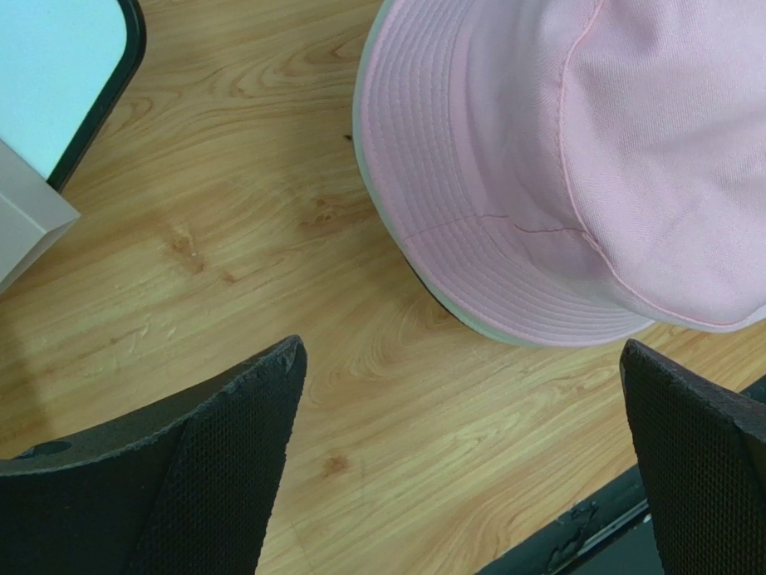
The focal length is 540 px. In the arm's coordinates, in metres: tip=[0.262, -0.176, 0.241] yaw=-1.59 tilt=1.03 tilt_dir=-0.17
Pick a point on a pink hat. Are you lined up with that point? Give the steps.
Pink hat: at (699, 139)
Spot straight below the gripper: (377, 352)
Offset right in the image ≈ 0.077 m
Offset up in the image ≈ 0.068 m
Image right, in the arm's axes = (cos(yaw), sin(yaw)) = (cos(-1.59), sin(-1.59)) = (-0.019, -1.000)
Image up, in the arm's axes = (-sin(yaw), cos(yaw)) = (1.000, -0.019)
Move = offset right × image right + offset up × image up = 0.077 × (-0.019, -1.000) + 0.068 × (1.000, -0.019) = (0.067, -0.078) m
Target = tip + move = (0.262, -0.176) + (0.067, -0.078) = (0.329, -0.254) m
Distance to move = √(0.067² + (-0.078)²) = 0.103 m
Lined up (within 0.02 m)? 0.103 ≥ 0.02, so no
